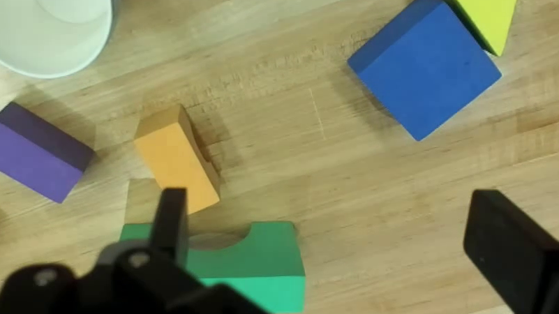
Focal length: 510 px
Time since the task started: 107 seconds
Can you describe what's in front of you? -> Several colored blocks and part of a round white container sit on a light wooden surface, with black gripper fingers at the edges of the view.
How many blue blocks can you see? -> I can see one blue block.
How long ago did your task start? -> My task started 107 seconds ago.
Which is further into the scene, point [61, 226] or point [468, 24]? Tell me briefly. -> point [61, 226]
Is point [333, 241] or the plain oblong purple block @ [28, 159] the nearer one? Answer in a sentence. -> Pretty sure it's the plain oblong purple block @ [28, 159].
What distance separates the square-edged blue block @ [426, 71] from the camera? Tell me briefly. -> 37.0 centimeters, roughly.
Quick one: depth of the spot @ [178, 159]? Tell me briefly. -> 37.9 centimeters.
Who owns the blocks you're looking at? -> I can't tell from the photo.
